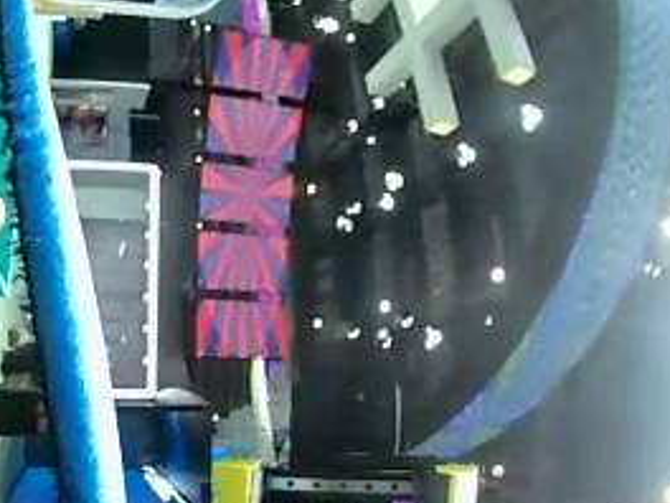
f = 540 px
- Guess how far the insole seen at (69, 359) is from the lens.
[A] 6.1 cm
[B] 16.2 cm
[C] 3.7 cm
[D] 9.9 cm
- [A]
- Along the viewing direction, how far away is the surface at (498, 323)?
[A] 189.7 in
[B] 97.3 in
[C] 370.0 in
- [A]
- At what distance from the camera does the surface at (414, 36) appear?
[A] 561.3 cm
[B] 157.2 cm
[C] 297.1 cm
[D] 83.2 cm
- [A]
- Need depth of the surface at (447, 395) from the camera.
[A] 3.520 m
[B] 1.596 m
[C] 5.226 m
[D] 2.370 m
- [C]
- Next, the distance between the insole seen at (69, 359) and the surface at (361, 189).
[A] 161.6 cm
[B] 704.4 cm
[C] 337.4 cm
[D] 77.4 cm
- [B]
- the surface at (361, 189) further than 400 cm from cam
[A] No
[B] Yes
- [B]
